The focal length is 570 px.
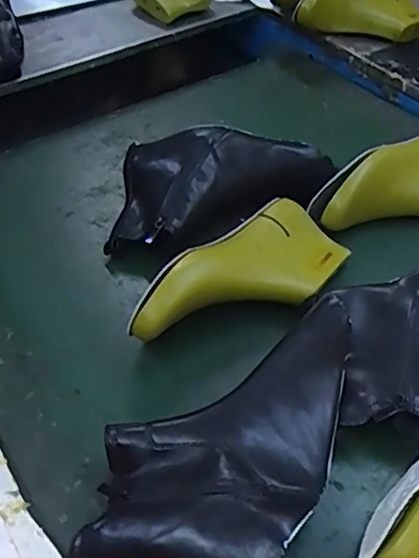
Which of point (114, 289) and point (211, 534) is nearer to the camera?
point (211, 534)

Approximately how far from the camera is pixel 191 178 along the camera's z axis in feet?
2.101

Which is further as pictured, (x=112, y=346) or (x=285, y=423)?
(x=112, y=346)

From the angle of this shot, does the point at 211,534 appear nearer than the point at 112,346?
Yes

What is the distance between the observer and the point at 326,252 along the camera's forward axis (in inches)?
24.27

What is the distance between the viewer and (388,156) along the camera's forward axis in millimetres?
663

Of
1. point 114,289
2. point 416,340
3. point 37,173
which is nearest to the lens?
point 416,340

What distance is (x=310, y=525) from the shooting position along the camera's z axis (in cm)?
45.5

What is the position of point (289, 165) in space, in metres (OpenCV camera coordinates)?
(0.095, -0.134, 0.667)

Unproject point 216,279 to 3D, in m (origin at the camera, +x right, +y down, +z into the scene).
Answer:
(0.007, 0.001, 0.547)

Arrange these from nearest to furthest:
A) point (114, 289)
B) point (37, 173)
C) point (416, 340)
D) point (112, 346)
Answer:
point (416, 340) → point (112, 346) → point (114, 289) → point (37, 173)

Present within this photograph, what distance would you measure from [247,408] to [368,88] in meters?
0.665

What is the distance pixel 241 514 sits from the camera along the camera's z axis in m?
0.403

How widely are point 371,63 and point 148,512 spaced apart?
77.7cm

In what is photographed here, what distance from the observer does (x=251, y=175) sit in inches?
25.97

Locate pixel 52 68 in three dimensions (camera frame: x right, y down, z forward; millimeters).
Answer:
(-242, -326, 885)

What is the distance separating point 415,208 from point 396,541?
413mm

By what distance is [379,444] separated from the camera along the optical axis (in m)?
0.501

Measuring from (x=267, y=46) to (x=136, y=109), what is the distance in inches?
13.66

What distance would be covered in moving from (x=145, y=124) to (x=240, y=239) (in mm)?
343

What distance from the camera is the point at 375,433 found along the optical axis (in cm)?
50.3

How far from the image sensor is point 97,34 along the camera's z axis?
910 millimetres

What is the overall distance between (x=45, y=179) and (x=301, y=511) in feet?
1.736
